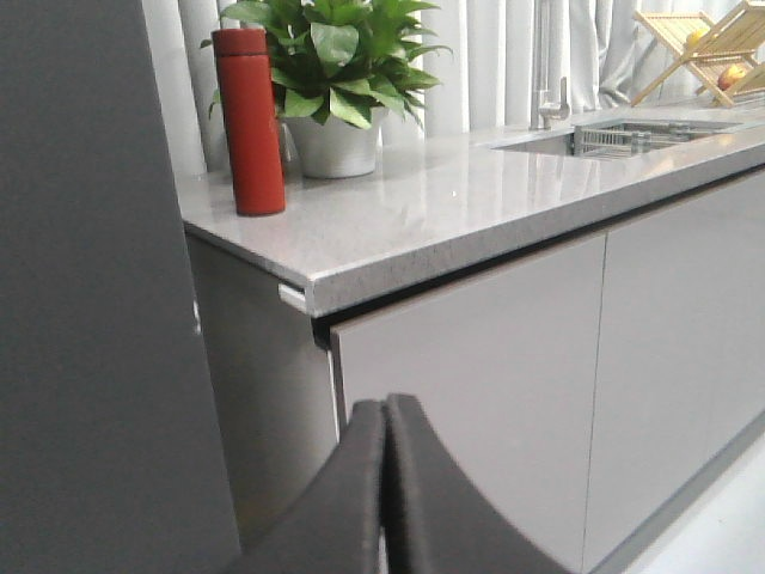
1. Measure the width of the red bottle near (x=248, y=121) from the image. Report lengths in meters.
0.067 m.
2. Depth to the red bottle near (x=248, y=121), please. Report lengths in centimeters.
76.5 cm.
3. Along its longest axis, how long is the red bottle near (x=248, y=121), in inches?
9.4 in.
